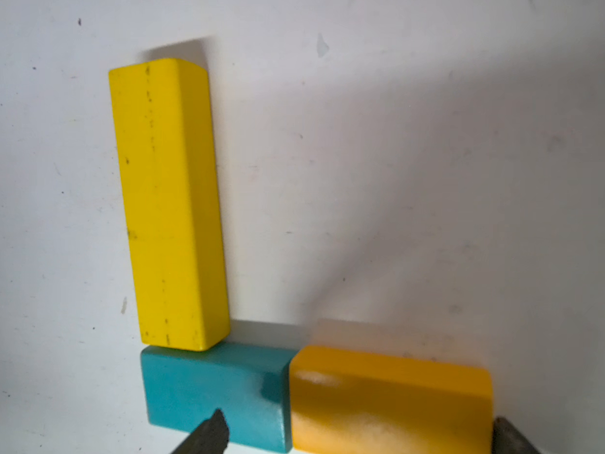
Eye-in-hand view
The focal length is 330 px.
Give the straight-line distance between the orange block @ <389, 405> and the tool tip. I need it in centimetres.
1.5cm
quick check: the teal block @ <210, 390> left or right of the tool tip
(a) right
(b) left
(b)
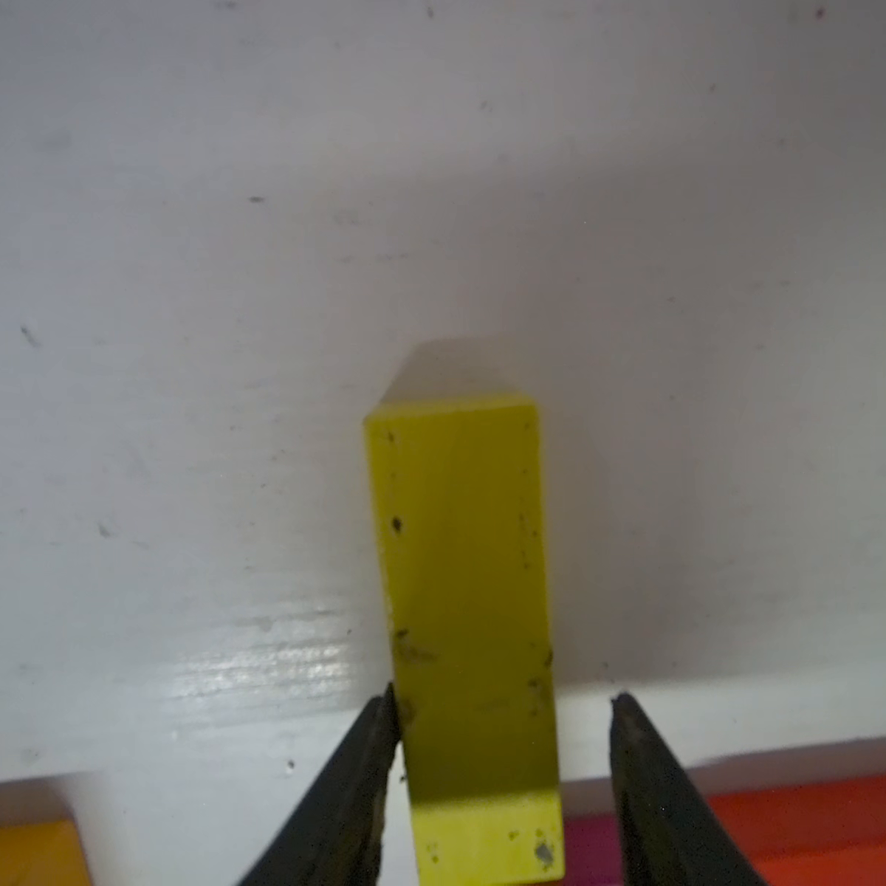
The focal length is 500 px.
Give the straight-line distance between the stem yellow block @ <467, 577> and the tool tip.
(a) 3.1cm
(b) 1.2cm
(c) 1.9cm
(d) 5.1cm
(a)
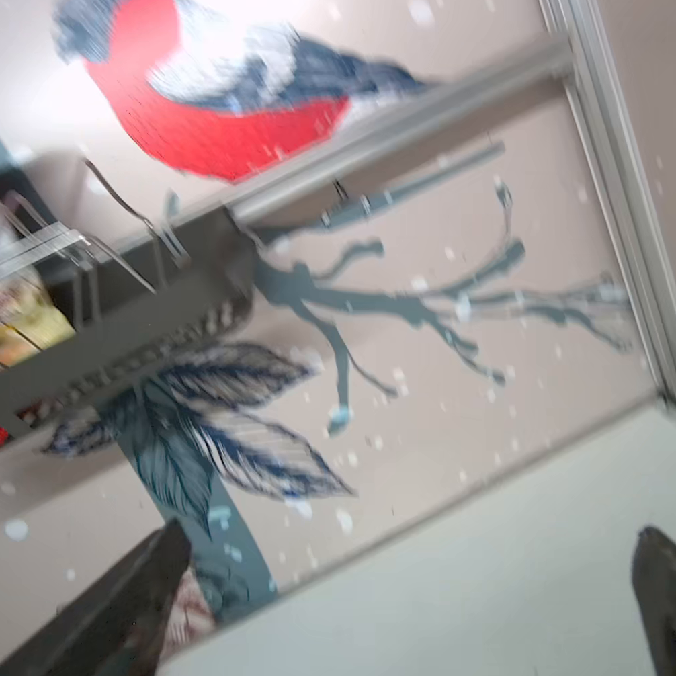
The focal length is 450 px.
Give the straight-line distance between the rack @ <66, 366> and the tool tip.
(a) 31.9cm
(b) 56.6cm
(a)
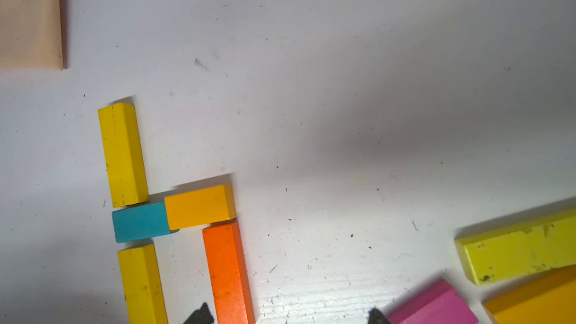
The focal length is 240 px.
Give the straight-line distance between the spare yellow block and the tool tip.
(a) 18.4cm
(b) 11.8cm
(a)
